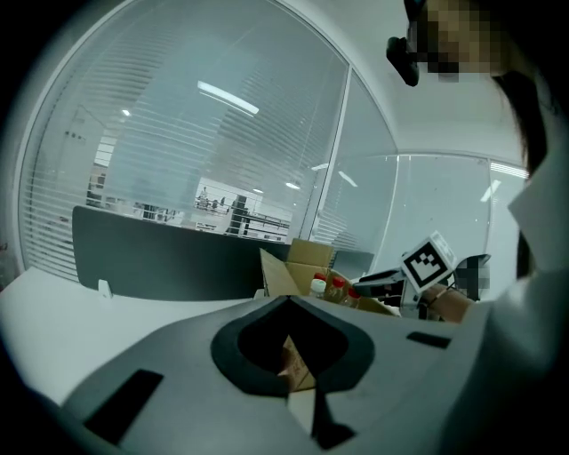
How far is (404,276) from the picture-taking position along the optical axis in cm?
18.2

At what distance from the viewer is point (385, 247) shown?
1.382 metres

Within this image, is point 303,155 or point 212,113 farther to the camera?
point 303,155

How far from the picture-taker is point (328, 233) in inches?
28.94

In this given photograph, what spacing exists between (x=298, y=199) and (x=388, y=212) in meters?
1.420

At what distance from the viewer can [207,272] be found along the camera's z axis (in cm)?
37.4

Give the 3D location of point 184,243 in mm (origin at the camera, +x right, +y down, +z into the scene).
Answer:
(-286, 39, 319)

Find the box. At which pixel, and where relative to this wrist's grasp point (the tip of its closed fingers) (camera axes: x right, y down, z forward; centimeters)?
(299,267), offset (3.5, 8.5, 35.3)

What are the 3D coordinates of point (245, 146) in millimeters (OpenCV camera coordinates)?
(-145, -292, 416)

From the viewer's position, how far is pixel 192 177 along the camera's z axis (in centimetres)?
35.3

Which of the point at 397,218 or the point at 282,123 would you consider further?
the point at 397,218

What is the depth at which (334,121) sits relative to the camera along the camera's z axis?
60.6cm

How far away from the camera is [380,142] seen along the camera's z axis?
0.967 meters

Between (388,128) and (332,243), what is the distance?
1489mm

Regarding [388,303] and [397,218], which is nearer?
[388,303]

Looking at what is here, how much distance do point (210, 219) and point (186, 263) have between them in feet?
0.533

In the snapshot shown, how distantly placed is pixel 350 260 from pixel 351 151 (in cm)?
75.8

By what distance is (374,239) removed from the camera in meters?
1.246
